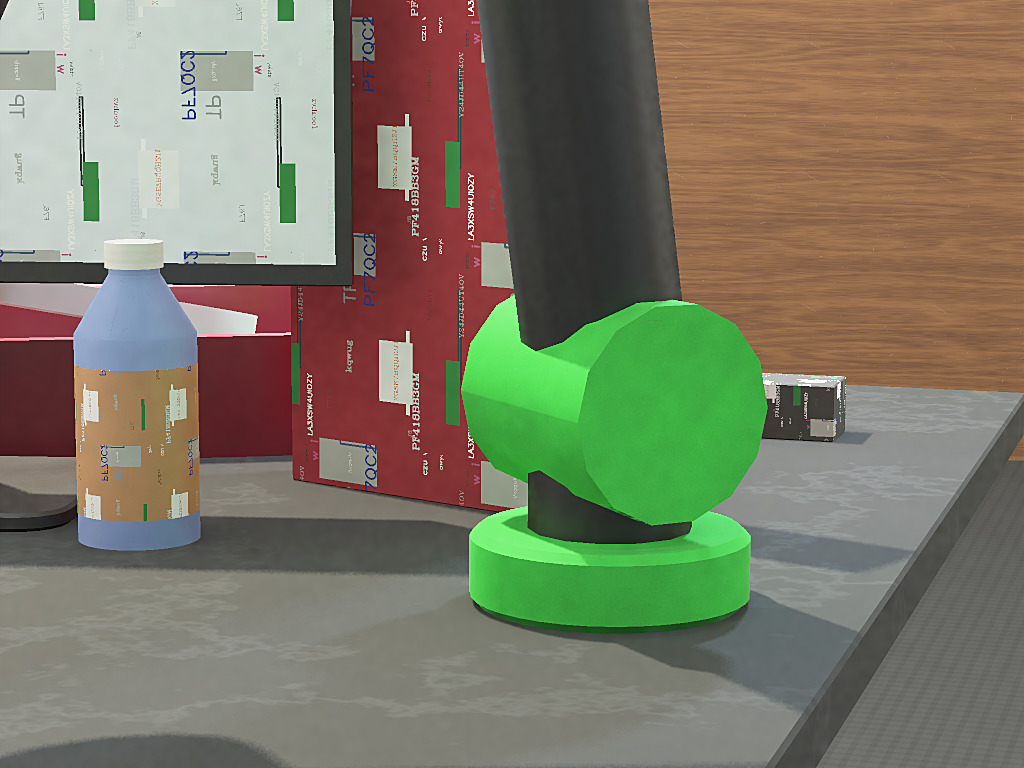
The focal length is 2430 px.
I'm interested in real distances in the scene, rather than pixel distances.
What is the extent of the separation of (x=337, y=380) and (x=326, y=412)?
0.070 ft

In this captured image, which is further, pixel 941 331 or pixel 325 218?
pixel 941 331

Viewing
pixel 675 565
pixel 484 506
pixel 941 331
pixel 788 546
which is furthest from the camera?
pixel 941 331

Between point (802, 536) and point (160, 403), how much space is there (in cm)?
33.9

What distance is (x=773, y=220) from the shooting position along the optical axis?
5208 millimetres

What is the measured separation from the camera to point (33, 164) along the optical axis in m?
1.325

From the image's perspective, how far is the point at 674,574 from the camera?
1064 mm

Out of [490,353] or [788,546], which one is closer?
[490,353]

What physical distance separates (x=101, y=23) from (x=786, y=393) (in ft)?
1.668

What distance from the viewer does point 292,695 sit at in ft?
3.172

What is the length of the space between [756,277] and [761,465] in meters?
3.787

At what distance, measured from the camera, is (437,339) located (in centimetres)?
134.0

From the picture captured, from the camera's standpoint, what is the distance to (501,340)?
111.4 cm

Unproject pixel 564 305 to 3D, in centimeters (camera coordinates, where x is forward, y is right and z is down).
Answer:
(106.8, 2.3, -3.4)

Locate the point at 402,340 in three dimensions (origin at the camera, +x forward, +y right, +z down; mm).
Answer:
(1356, -61, -24)

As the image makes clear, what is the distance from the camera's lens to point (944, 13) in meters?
5.102

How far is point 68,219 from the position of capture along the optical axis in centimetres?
132.8

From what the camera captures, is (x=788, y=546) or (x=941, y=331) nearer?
(x=788, y=546)

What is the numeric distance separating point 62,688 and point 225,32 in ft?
1.490

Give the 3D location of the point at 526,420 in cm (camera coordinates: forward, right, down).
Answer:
(108.4, 0.6, 1.6)

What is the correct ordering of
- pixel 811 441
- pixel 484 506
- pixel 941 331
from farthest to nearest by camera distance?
pixel 941 331, pixel 811 441, pixel 484 506

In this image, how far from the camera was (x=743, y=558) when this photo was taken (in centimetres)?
109.7

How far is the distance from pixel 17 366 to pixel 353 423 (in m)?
0.225
